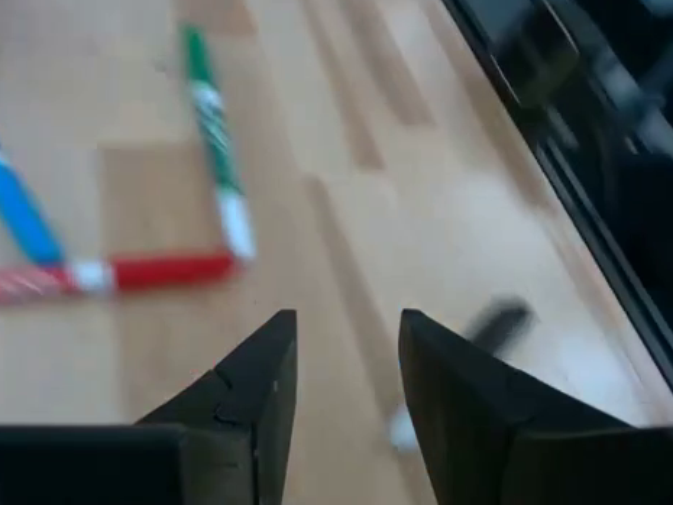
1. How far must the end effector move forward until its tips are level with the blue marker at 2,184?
It's 7.8 cm.
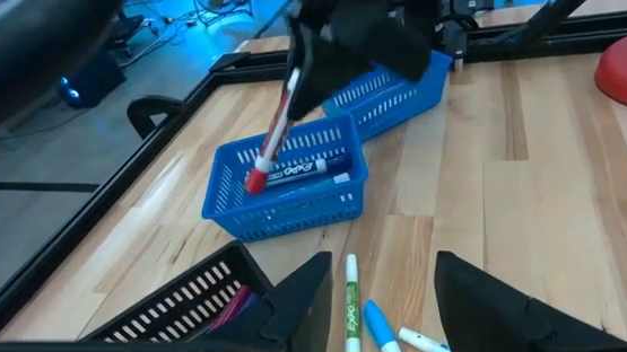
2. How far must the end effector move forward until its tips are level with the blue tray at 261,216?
It's 21.5 cm.
